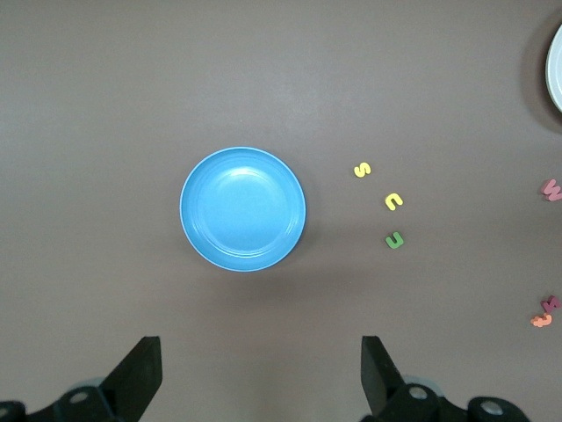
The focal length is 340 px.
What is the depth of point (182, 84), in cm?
52.8
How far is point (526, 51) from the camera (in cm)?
50.8
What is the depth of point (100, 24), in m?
0.516
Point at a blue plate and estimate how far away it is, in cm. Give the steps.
Pixel: (242, 207)
Edge pixels: (180, 209), (305, 209)
Apparent size = 305 - 180 = 125 px
True size ≈ 19.7 cm
Depth = focal length × true size / apparent size = 340 × 19.7 / 125 = 53.6 cm
